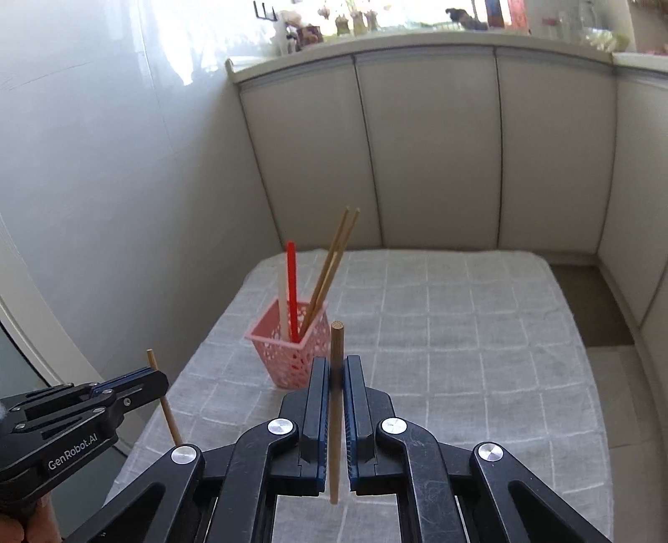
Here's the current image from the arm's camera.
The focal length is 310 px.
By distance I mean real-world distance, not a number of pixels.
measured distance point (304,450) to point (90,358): 63.4 cm
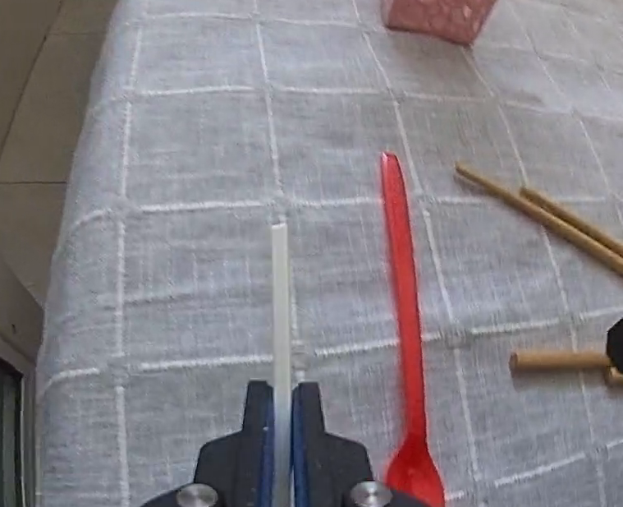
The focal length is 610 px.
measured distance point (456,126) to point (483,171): 3.1 cm
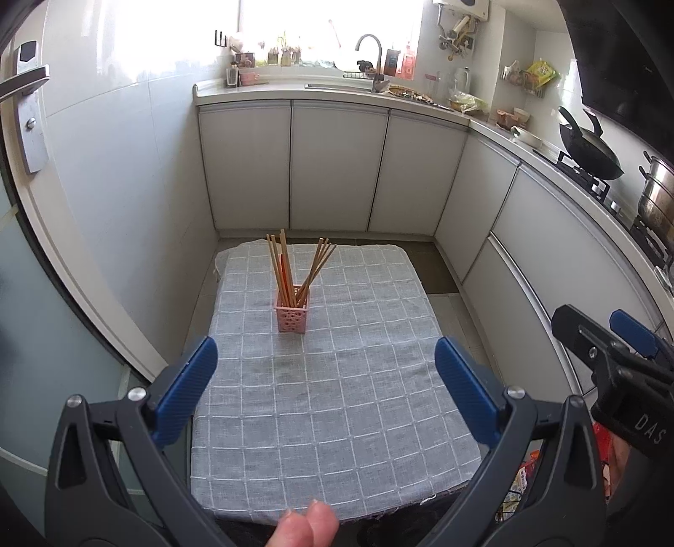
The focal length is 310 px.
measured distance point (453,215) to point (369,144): 56.6 cm
